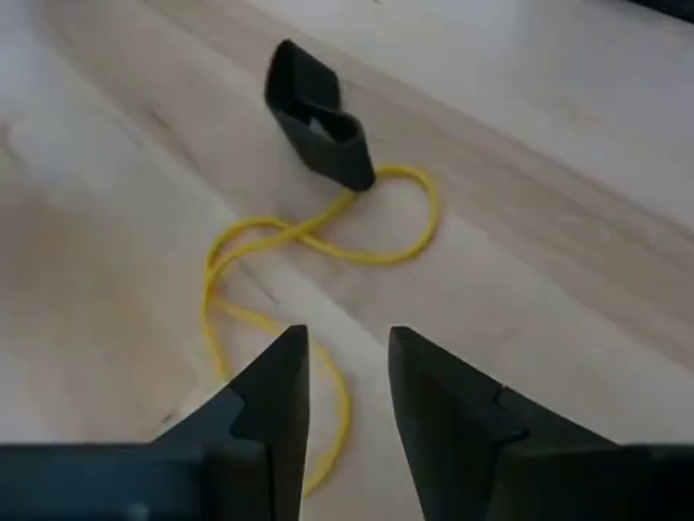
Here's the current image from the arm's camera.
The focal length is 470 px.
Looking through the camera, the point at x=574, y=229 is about 13.7 centimetres away.
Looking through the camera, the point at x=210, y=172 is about 16.5 centimetres away.
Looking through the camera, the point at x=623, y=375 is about 12.1 centimetres away.
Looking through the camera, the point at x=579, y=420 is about 11.8 centimetres away.
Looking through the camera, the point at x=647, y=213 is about 13.6 centimetres away.
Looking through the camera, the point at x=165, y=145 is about 17.4 centimetres away.
